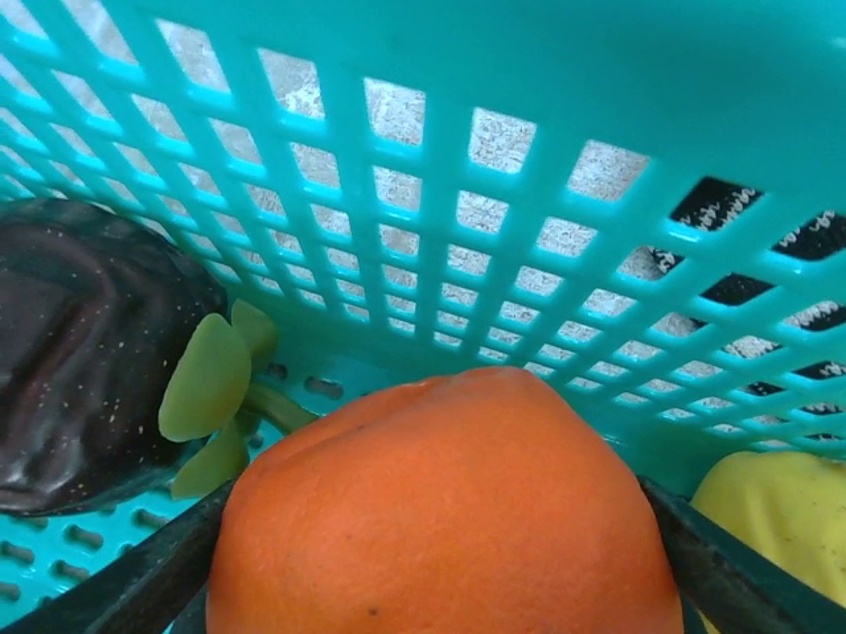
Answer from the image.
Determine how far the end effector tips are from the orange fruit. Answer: Approximately 32 mm.
